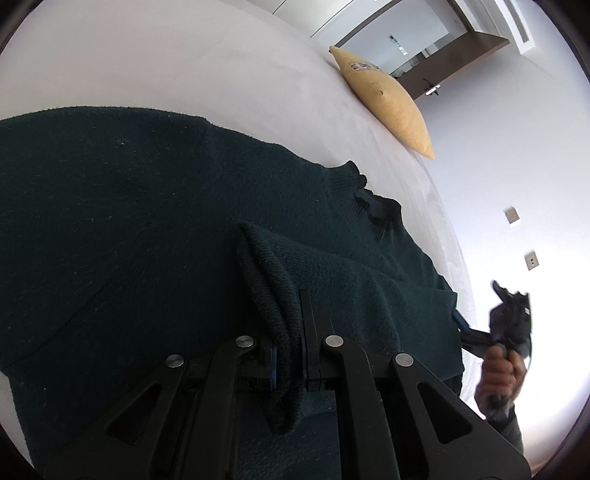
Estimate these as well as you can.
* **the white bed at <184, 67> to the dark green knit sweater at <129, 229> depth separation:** 4 inches
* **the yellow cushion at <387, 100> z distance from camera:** 21 inches
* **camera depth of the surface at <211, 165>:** 6 inches
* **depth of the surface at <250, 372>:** 3 inches
